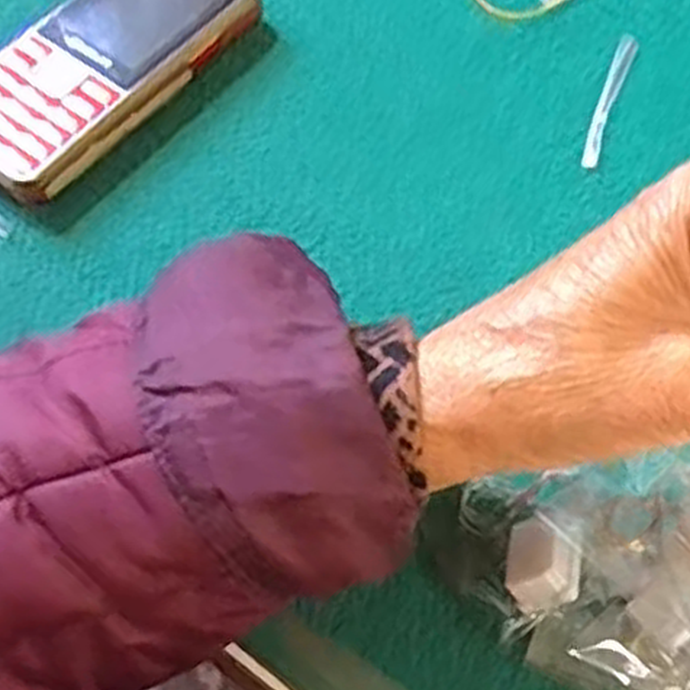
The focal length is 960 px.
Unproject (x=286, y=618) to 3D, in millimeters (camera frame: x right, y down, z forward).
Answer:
(-18, 83, 288)

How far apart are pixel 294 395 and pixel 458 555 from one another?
9.5 centimetres

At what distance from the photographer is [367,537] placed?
0.786 ft

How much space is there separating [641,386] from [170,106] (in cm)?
25.4

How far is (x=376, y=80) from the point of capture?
40.9 cm

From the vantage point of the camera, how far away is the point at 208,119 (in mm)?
405

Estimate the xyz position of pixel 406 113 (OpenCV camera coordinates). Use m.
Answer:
(0.026, -0.088, 0.398)

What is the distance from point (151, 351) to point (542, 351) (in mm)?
98

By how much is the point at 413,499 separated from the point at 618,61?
0.774ft

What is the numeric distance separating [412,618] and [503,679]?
0.034m

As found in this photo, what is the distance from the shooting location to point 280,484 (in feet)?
0.760

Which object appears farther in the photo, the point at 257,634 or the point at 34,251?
the point at 34,251

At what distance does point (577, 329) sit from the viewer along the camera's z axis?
0.215 metres

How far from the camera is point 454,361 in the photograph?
0.753 feet

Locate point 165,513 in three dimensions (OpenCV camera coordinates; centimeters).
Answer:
(-4.3, 4.2, 23.9)

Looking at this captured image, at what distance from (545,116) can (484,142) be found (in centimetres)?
2.7

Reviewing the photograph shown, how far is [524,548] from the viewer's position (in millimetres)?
276

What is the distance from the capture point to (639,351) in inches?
8.30

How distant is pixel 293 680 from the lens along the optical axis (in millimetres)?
283
